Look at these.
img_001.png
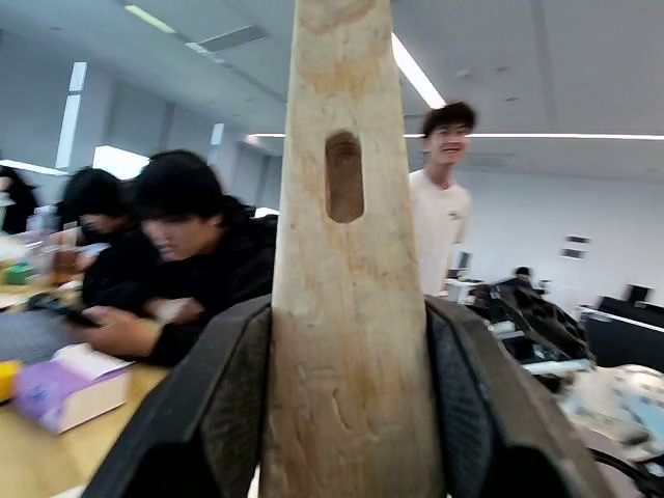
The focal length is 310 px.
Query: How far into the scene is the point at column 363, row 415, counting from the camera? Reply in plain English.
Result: About 7.2cm from the camera.
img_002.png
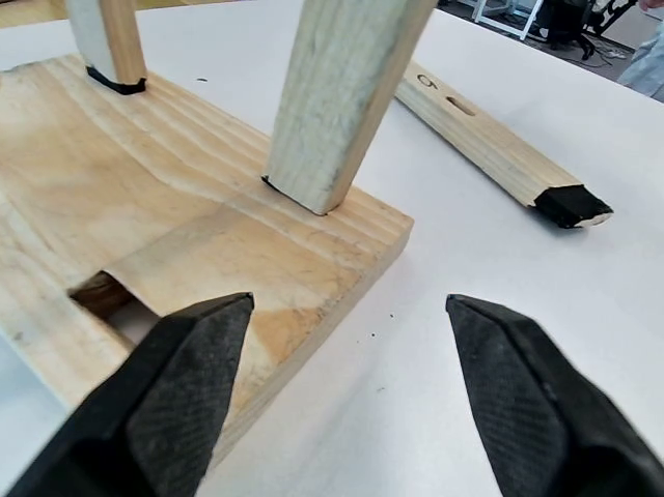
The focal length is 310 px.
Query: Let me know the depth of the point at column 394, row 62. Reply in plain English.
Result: Roughly 11.6cm.
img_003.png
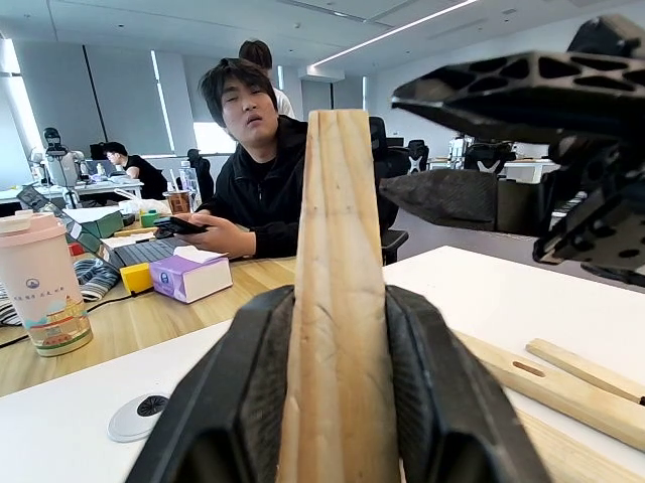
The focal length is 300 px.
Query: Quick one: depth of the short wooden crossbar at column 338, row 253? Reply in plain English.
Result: The depth is 9.5cm.
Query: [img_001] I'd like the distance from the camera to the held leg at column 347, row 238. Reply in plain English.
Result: 8.5cm or so.
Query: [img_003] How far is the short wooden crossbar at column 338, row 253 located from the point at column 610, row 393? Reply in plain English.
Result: approx 34.9cm
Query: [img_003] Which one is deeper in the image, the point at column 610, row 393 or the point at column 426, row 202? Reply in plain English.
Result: The farther one is the point at column 610, row 393.
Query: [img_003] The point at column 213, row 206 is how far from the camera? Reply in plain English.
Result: Depth: 95.9cm.
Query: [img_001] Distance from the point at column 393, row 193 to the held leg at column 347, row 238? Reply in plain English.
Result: That's roughly 1.8cm.
